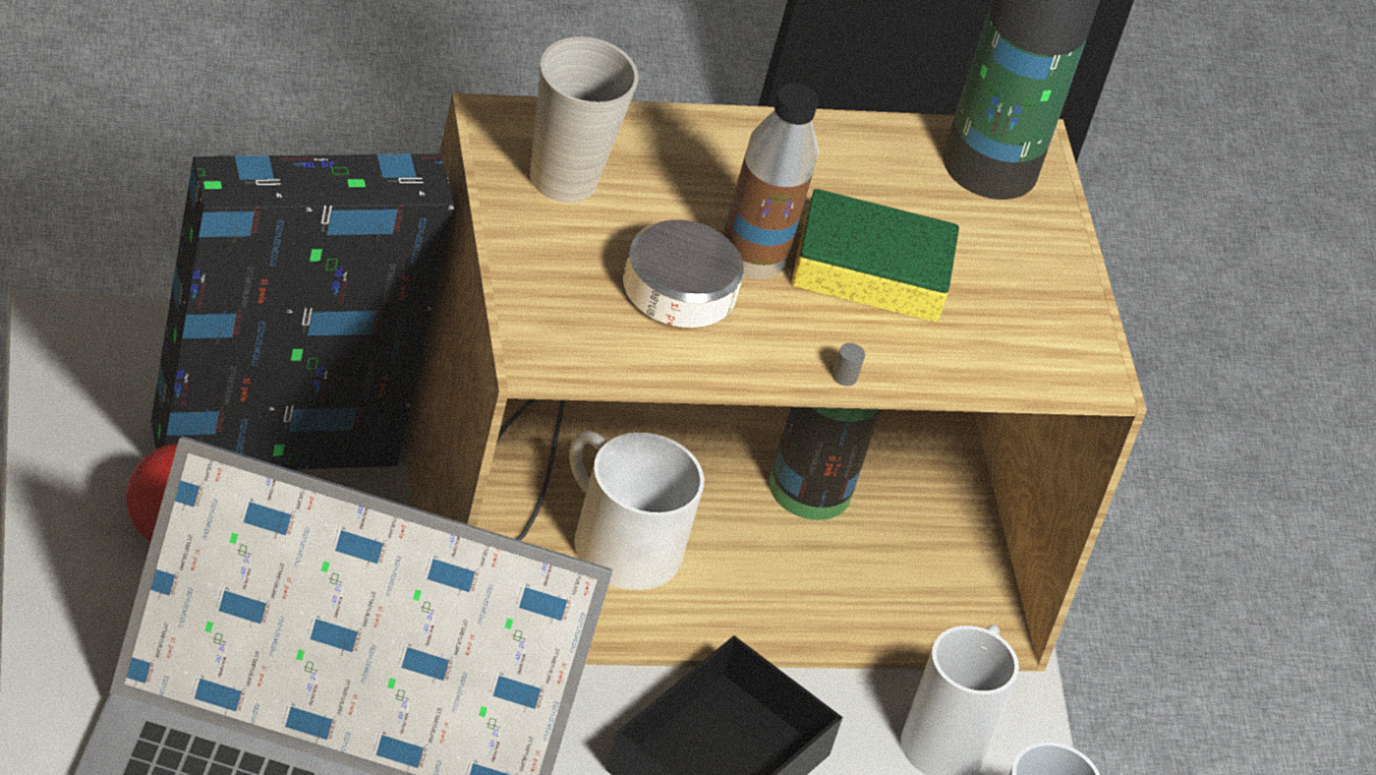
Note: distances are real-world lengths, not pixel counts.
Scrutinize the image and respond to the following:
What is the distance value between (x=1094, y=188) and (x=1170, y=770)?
82.4 cm

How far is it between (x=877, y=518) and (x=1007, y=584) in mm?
117

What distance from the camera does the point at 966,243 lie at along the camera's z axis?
11.053 ft

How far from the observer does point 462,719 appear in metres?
3.26

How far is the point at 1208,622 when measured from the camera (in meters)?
4.50

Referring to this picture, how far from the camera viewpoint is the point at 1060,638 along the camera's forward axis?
174.88 inches

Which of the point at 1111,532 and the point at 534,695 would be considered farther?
the point at 1111,532

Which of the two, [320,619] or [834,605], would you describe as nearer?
[320,619]

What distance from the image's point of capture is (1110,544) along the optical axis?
4546mm

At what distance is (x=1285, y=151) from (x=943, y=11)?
0.60 m

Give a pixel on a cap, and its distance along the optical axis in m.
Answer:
(848, 364), 3.222 m

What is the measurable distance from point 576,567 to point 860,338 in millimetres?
270

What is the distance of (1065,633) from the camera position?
444.8 centimetres

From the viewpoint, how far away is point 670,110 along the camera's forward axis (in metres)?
3.41

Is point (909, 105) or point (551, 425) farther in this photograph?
point (909, 105)

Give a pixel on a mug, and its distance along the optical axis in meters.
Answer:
(636, 506), 3.513 meters

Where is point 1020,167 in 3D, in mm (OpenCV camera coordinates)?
(254, -167, 3389)

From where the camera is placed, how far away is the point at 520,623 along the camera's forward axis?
3241 mm

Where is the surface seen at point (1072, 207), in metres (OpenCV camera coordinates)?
(0.296, -0.139, 3.421)
